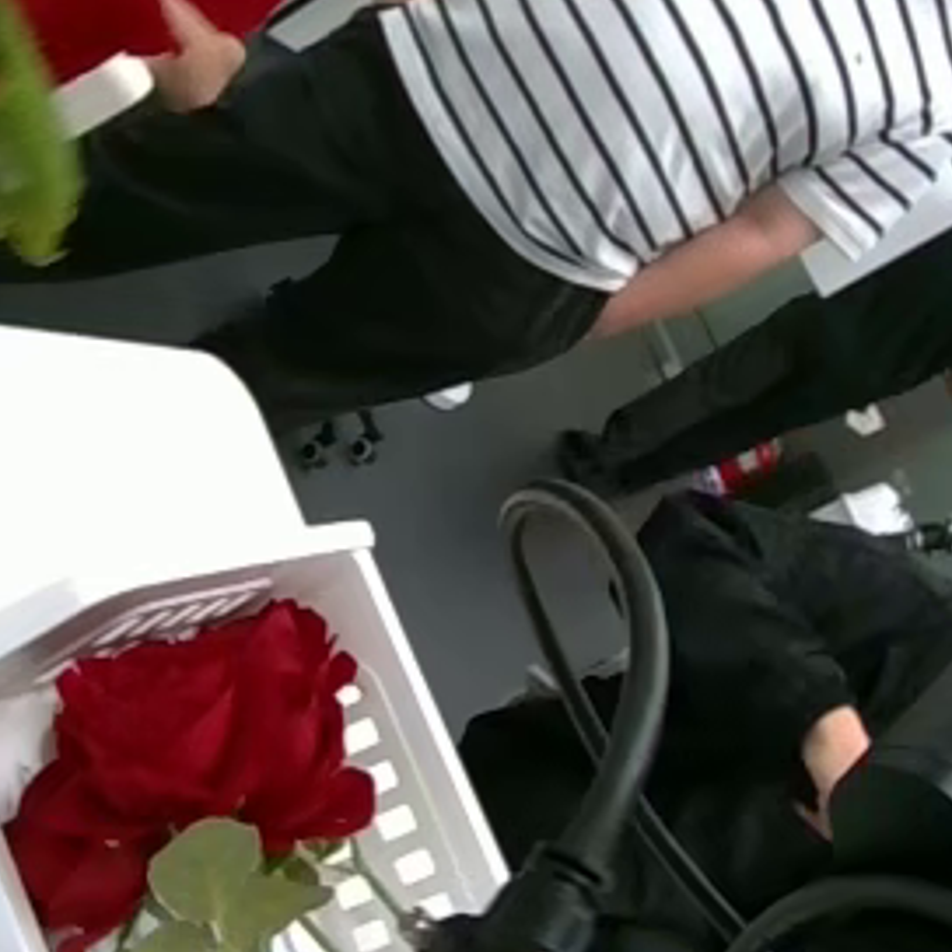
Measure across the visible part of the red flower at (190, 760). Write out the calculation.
Actual size ≈ 16.1 cm
Edges: (15, 852), (350, 678)
Apparent size = sqrt((350 - 15)^2 + (852 - 678)^2) = 377 px
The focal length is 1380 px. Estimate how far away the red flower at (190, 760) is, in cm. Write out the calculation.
Depth = focal length * actual size / apparent size = 1380 * 16.1 / 377 = 58.9 cm
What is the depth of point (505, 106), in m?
1.39
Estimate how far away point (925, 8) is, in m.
1.36
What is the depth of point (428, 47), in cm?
140.5
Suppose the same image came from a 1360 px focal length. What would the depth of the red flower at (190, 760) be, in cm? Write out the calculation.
Depth = focal length * actual size / apparent size = 1360 * 16.1 / 377 = 58.1 cm
